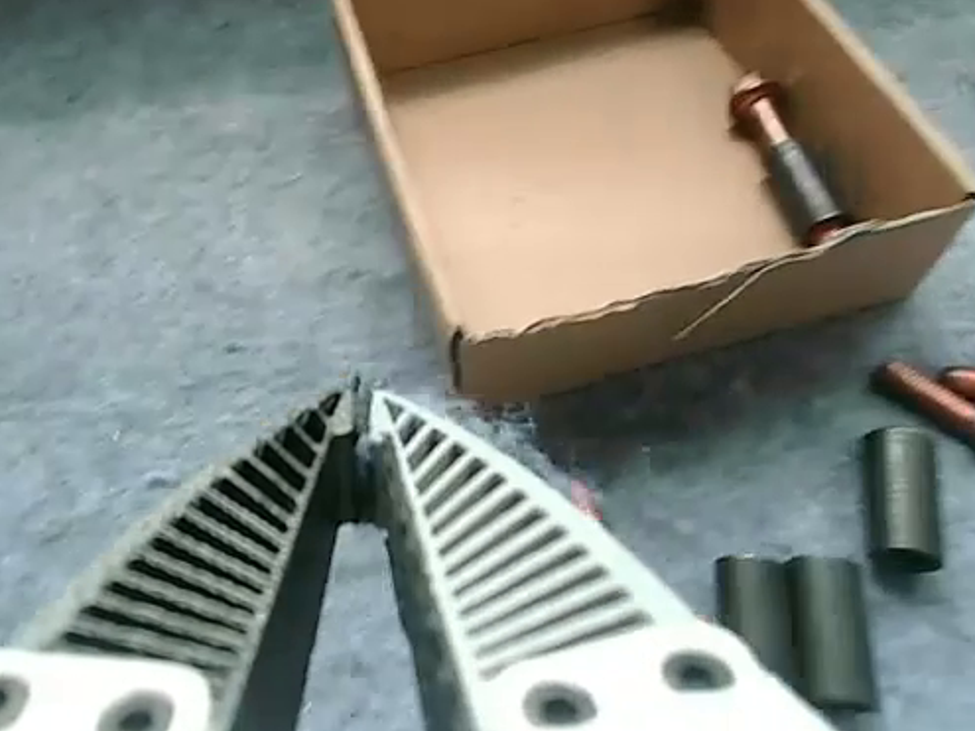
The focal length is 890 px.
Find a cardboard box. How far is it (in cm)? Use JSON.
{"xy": [599, 233], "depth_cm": 30.1}
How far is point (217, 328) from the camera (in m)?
0.295
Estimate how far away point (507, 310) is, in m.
0.286
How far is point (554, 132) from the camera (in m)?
0.328
